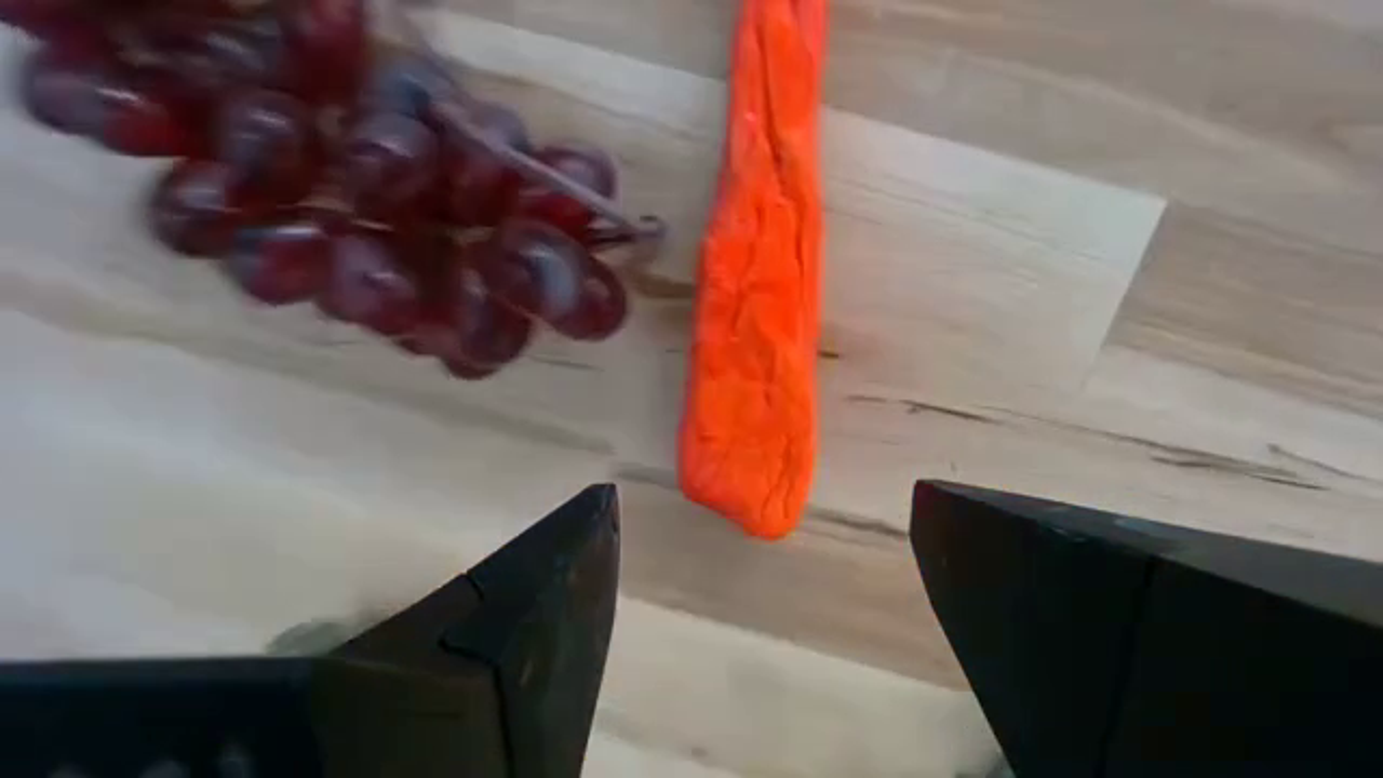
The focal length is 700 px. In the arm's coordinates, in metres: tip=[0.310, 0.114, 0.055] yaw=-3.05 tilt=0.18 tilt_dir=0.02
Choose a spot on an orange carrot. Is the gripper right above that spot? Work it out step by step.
Orange carrot: pixel (746, 452)
Where the gripper would land: (791, 422)
Offset right in the picture ≈ -0.009 m
Offset up in the picture ≈ -0.008 m
Picture right, in the arm's axes = (cos(yaw), sin(yaw)) = (cos(-3.05), sin(-3.05)) = (-0.996, -0.091)
Picture up, in the arm's axes = (-sin(yaw), cos(yaw)) = (0.091, -0.996)
Move = offset right × picture right + offset up × picture up = -0.009 × (-0.996, -0.091) + (-0.008) × (0.091, -0.996) = (0.008, 0.009) m
Goal = tip + move = (0.310, 0.114) + (0.008, 0.009) = (0.318, 0.123) m
Length of the move = √(0.008² + 0.009²) = 0.012 m
Lined up (within 0.02 m)? 0.012 < 0.02, so yes
